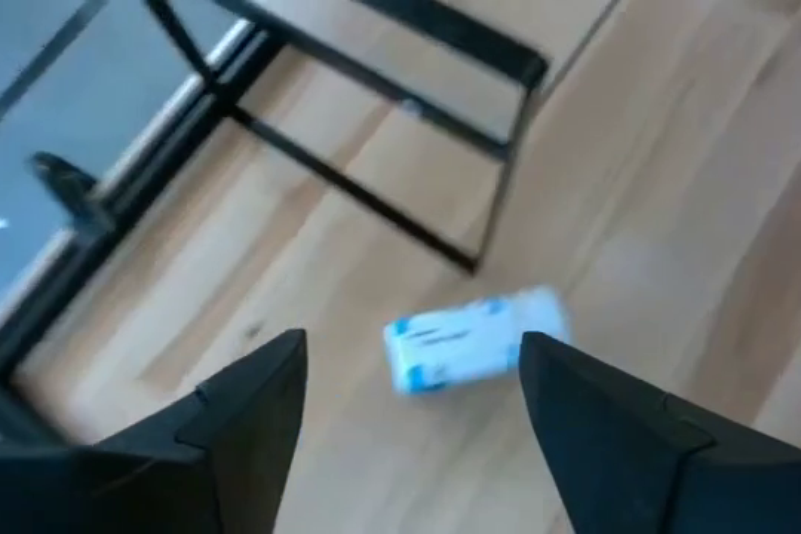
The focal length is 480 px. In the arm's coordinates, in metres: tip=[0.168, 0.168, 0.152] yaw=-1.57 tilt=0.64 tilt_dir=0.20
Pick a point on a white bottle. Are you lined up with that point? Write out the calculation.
White bottle: at (451, 346)
Where the gripper would land if lowered vertically: (440, 381)
Gap right in the image ≈ 0.005 m
Gap up in the image ≈ 0.016 m
Image right, in the arm's axes = (cos(yaw), sin(yaw)) = (cos(-1.57), sin(-1.57)) = (0.001, -1.000)
Image up, in the arm's axes = (-sin(yaw), cos(yaw)) = (1.000, 0.001)
Move = gap right · image right + gap up · image up = 0.005 · (0.001, -1.000) + 0.016 · (1.000, 0.001) = (0.016, -0.005) m
New position = tip + move = (0.168, 0.168) + (0.016, -0.005) = (0.184, 0.163) m
Length of the move = √(0.016² + (-0.005)²) = 0.017 m
Lined up (within 0.02 m)? 0.017 < 0.02, so yes
